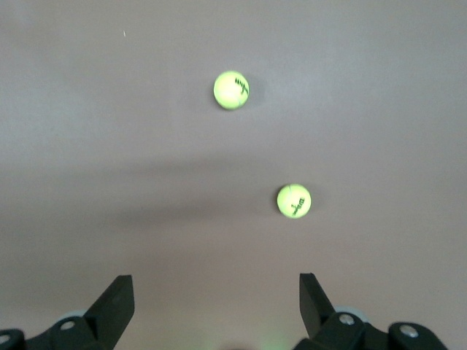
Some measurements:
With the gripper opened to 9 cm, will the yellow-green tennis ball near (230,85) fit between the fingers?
Yes
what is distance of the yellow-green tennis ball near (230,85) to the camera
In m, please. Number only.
0.516
